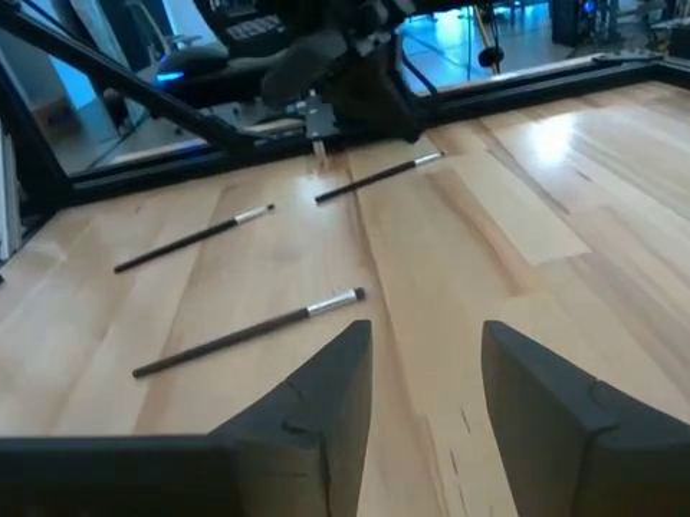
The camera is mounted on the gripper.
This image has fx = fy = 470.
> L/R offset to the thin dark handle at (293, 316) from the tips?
left: 67 millimetres
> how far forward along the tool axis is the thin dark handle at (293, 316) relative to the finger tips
~159 millimetres
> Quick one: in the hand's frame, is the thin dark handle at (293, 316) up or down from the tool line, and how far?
down: 77 millimetres
